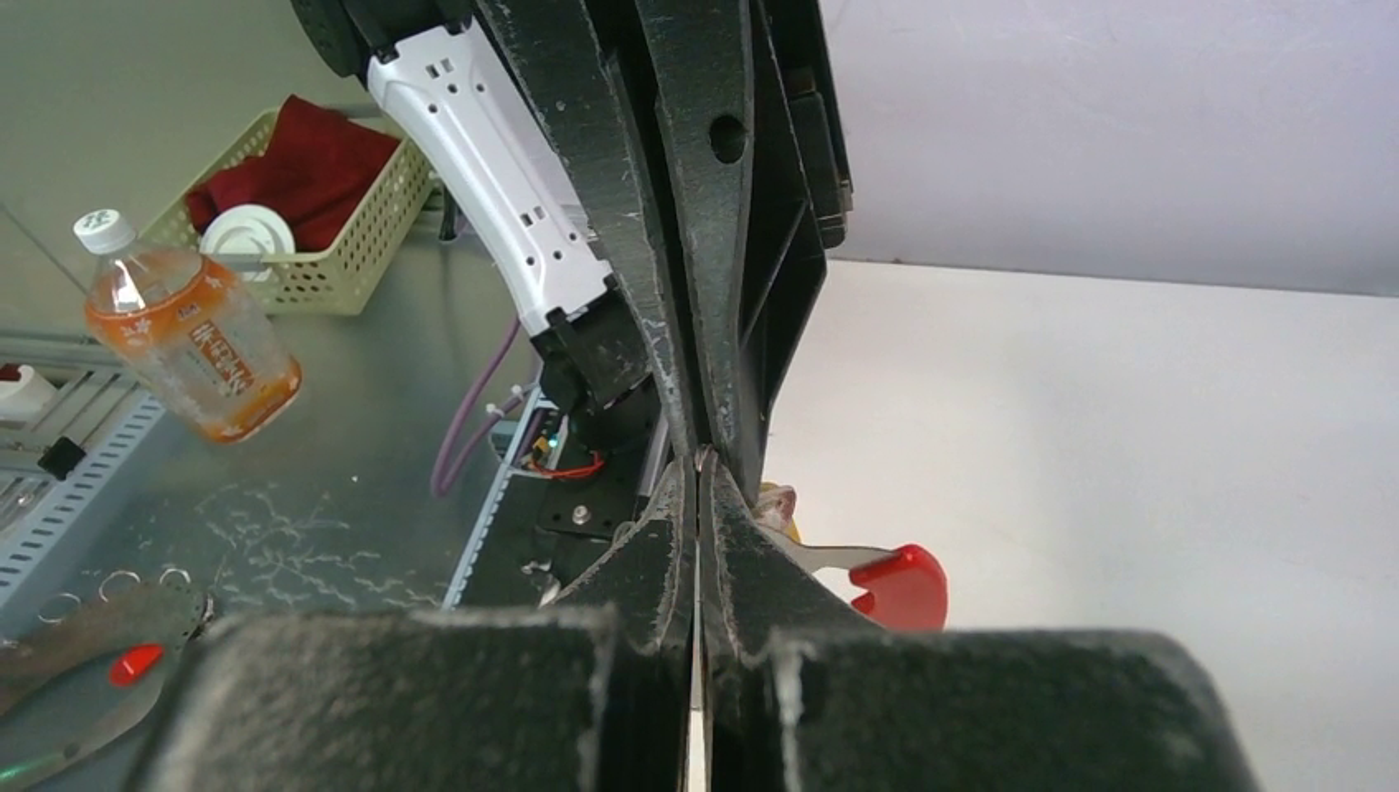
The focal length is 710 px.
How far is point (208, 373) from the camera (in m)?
0.553
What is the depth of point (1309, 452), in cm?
54.8
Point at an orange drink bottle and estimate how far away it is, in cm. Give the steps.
Position in the image: (192, 355)
Edges: (78, 222), (276, 415)
Apparent span = sqrt((276 - 78)^2 + (415 - 222)^2) = 277 px
Actual span ≈ 19.8 cm
Distance from the camera = focal length * actual span / apparent span = 710 * 19.8 / 277 = 50.8 cm
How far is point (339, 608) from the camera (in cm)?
50.6
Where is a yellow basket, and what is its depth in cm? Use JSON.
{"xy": [304, 205], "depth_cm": 75.9}
